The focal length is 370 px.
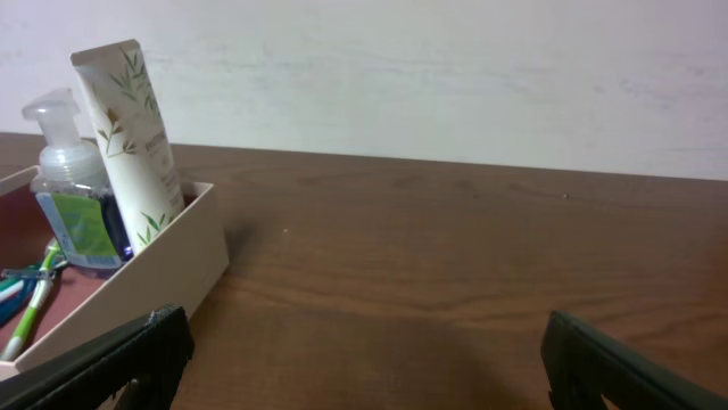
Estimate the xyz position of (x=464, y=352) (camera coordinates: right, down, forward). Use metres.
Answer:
(0.083, 0.118, 0.292)

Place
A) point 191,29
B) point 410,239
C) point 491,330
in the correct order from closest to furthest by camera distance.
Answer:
point 491,330 → point 410,239 → point 191,29

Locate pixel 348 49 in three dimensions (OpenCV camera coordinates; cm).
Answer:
(-1.7, -22.3, 53.4)

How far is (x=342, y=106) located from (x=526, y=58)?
0.893 feet

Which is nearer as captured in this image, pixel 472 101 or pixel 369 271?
pixel 369 271

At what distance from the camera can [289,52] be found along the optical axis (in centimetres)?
54.6

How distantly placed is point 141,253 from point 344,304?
0.554 ft

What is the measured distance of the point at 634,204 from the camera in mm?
503

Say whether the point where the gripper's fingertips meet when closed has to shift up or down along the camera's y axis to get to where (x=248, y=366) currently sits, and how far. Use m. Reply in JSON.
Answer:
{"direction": "down", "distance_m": 0.088}

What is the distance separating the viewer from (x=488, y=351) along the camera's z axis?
0.294m

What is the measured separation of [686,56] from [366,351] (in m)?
0.571

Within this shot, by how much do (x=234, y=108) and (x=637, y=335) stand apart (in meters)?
0.592

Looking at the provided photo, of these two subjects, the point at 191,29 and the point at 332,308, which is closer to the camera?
the point at 332,308

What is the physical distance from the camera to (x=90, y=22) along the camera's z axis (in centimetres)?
55.9

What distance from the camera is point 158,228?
0.285m

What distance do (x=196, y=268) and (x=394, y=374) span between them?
0.182 meters

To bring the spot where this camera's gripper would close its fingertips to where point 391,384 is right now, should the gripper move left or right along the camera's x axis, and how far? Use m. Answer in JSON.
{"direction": "right", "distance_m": 0.023}

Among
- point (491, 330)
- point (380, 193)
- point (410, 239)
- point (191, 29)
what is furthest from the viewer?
point (191, 29)

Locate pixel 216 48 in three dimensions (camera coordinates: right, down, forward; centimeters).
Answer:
(-21.8, -23.4, 55.5)

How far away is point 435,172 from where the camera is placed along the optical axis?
1.880 ft

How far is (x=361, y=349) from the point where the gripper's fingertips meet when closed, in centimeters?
21.4

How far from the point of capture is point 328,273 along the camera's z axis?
368mm

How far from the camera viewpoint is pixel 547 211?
48.2 cm

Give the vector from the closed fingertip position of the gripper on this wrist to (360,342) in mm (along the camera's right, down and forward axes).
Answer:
(0, 77, 203)

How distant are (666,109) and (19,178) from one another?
0.787 m

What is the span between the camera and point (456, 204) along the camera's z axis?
1.613 feet

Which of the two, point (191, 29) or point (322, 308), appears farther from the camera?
point (191, 29)
